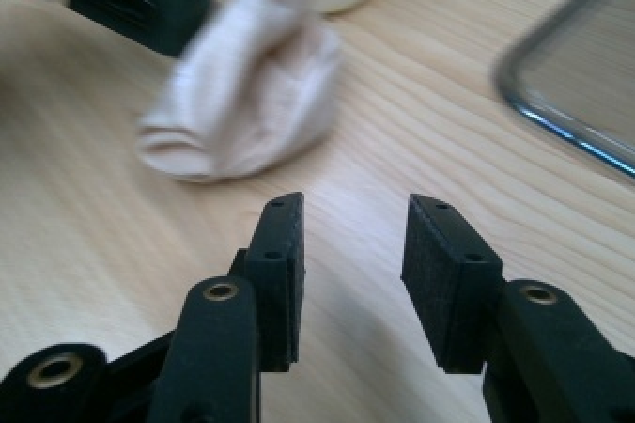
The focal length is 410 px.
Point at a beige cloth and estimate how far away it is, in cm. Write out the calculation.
Position in the image: (245, 108)
Edges: (176, 177), (318, 19)
Size in the image = √((318 − 176)² + (177 − 19)²) = 212 px
Actual size ≈ 8.3 cm
Depth = focal length × actual size ÷ size in the image = 410 × 8.3 ÷ 212 = 16.1 cm
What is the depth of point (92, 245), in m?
0.14
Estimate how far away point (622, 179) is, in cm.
15.0
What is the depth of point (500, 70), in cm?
18.3
